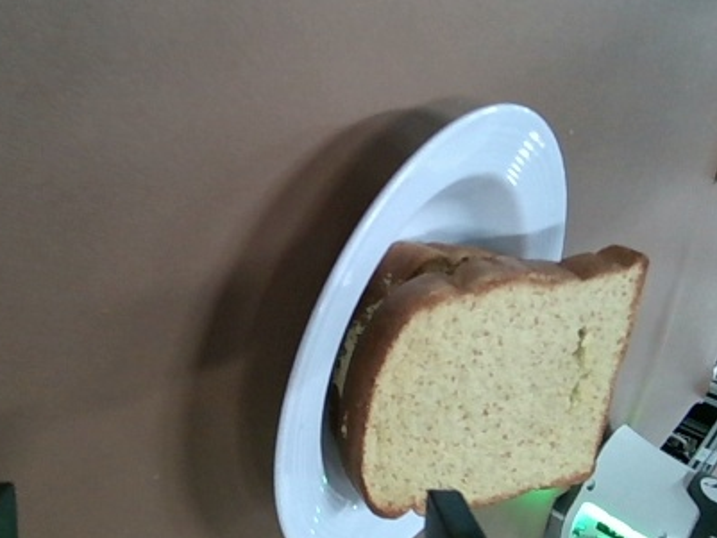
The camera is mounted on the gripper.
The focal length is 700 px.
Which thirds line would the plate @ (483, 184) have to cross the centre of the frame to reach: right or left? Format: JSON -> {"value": "left"}
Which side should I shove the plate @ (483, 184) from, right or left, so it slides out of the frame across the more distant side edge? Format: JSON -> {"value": "right"}
